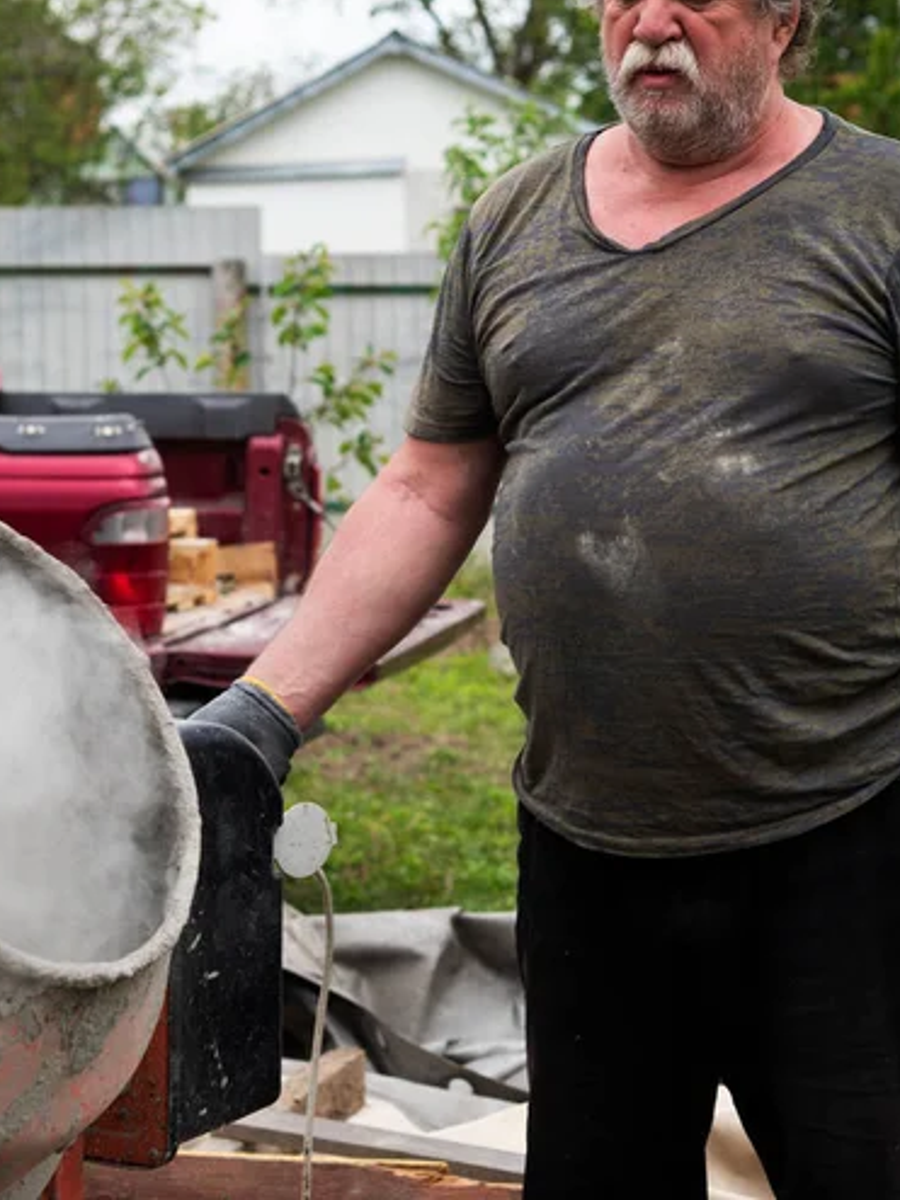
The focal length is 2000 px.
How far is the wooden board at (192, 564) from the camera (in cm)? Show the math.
Edge pixels: (168, 563), (216, 563)
Actual span ~ 13.9 cm
Span in pixels = 216 - 168 = 48 px
Distance from the camera = focal length * actual span / span in pixels = 2000 * 13.9 / 48 = 579.2 cm
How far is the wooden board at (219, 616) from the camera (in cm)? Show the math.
Edge pixels: (162, 631), (274, 589)
Actual span ~ 32.3 cm
Span in pixels = sqrt((274 - 162)**2 + (631 - 589)**2) = 120 px
Distance from the camera = focal length * actual span / span in pixels = 2000 * 32.3 / 120 = 538.3 cm
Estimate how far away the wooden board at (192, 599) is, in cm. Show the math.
Edge pixels: (166, 597), (217, 597)
Actual span ~ 14.2 cm
Span in pixels = 217 - 166 = 51 px
Distance from the camera = focal length * actual span / span in pixels = 2000 * 14.2 / 51 = 556.9 cm
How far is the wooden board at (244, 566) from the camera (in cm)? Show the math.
Edge pixels: (218, 563), (278, 563)
Actual span ~ 18.0 cm
Span in pixels = 278 - 218 = 60 px
Distance from the camera = focal length * actual span / span in pixels = 2000 * 18.0 / 60 = 600.0 cm
